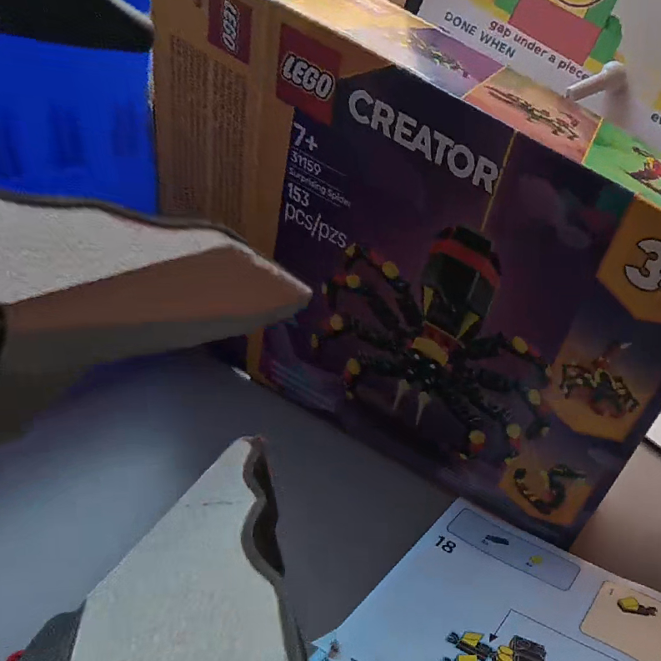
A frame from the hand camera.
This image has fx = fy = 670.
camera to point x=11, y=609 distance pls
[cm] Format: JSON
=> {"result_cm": 21.4}
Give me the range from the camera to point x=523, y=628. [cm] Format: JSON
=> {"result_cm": 21.1}
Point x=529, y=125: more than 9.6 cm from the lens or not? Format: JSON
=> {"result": true}
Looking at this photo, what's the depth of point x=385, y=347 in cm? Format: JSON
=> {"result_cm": 25.7}
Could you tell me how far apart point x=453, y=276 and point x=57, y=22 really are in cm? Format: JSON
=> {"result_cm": 11.3}
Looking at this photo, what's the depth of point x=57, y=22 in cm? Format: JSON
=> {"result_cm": 17.8}
